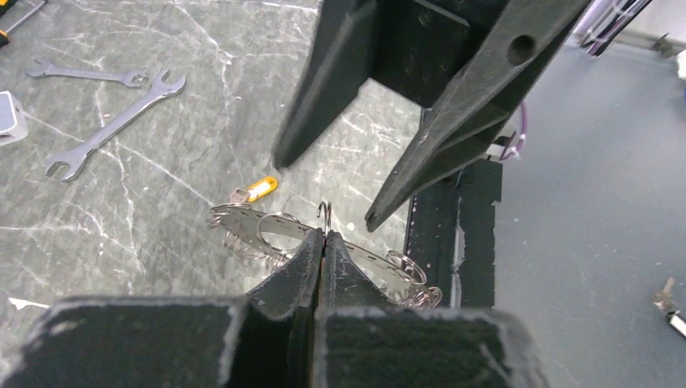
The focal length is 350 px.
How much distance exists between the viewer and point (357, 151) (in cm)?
50.9

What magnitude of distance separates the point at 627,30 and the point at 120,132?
928 mm

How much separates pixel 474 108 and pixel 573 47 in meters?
0.706

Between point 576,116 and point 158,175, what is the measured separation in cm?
65.4

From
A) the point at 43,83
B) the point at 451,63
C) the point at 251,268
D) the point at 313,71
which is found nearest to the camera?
the point at 313,71

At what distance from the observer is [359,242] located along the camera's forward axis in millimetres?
451

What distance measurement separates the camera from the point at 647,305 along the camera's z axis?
448 mm

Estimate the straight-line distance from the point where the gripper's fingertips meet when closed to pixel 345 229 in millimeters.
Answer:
309

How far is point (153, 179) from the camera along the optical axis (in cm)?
46.3

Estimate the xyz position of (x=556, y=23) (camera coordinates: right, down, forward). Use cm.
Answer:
(6.6, -5.3, 10.6)

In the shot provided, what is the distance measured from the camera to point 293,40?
59.4cm

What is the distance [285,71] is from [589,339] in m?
0.563

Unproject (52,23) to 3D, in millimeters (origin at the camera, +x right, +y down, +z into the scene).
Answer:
(-471, -282, 563)

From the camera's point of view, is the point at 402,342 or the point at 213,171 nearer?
the point at 402,342

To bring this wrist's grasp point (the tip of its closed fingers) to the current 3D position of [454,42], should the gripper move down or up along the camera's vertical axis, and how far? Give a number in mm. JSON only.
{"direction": "up", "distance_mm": 84}

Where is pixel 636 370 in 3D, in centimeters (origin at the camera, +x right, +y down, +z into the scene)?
(35.1, 20.8, 41.2)

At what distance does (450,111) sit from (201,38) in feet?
1.903

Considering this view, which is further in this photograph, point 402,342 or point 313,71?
point 313,71

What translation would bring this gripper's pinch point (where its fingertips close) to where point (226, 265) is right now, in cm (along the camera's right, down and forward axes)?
(-13.5, 6.7, 27.4)

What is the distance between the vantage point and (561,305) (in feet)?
1.431

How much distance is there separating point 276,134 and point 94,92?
0.917 ft

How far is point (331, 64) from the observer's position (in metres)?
0.134

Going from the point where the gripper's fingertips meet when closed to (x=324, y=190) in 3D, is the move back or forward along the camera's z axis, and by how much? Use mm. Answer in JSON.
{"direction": "forward", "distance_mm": 329}

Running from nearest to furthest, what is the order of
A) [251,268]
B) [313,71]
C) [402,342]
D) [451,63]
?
[402,342] < [313,71] < [451,63] < [251,268]

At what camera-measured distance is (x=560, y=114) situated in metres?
0.574

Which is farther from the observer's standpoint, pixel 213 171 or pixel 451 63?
pixel 213 171

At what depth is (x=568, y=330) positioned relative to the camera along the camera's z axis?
0.424 metres
